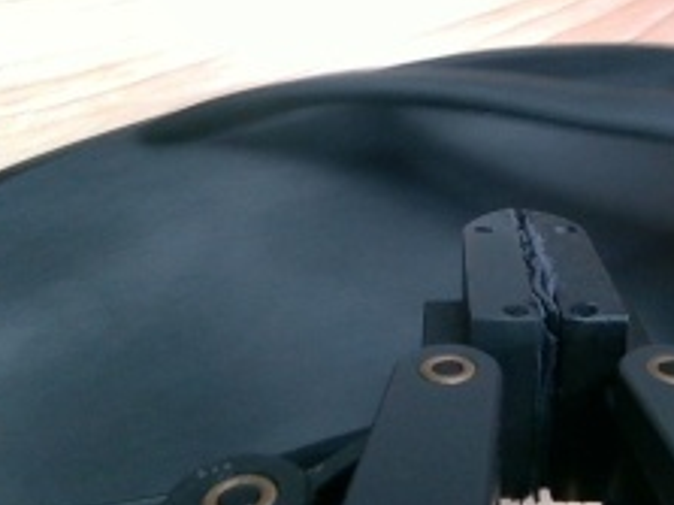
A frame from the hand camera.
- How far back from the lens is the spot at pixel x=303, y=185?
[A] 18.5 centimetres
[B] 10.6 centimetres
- [A]
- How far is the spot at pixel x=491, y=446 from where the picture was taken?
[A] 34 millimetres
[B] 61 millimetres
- [B]
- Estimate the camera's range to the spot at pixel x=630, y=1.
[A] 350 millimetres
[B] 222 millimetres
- [B]
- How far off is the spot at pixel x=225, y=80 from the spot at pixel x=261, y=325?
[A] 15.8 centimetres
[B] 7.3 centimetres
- [B]
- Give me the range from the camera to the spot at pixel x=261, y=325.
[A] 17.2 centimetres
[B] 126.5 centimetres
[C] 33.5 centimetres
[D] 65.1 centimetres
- [A]
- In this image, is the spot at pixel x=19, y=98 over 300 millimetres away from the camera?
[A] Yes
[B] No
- [B]
